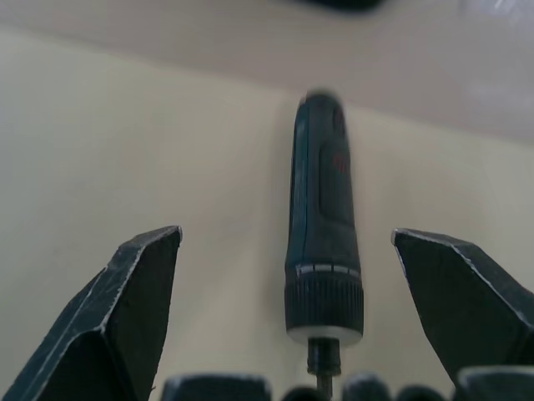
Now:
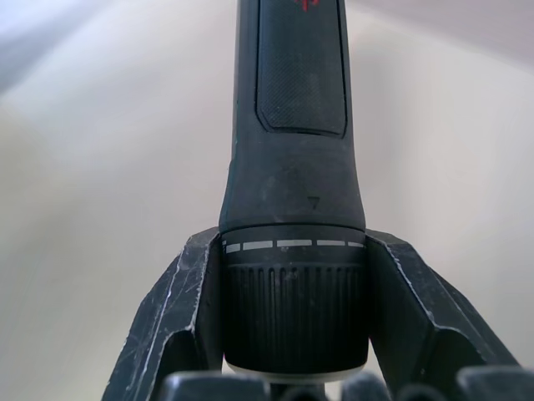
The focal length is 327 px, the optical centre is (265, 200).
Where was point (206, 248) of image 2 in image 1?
on the gripper
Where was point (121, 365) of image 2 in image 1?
on the gripper
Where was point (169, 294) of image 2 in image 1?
on the gripper
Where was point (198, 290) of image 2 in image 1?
on the gripper
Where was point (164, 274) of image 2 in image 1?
on the gripper
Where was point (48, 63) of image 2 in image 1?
out of view
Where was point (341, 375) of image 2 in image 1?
on the gripper
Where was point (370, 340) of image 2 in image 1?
on the gripper
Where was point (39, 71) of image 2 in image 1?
out of view
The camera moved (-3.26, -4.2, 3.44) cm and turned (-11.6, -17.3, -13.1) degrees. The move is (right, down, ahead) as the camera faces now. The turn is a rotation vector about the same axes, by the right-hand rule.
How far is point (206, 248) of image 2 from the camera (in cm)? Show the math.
In image 1: it moves with the camera, so can't triangulate
Depth by eye ≈ 7.7 cm
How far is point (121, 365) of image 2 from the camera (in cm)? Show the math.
In image 1: it moves with the camera, so can't triangulate
Depth by eye ≈ 5.5 cm
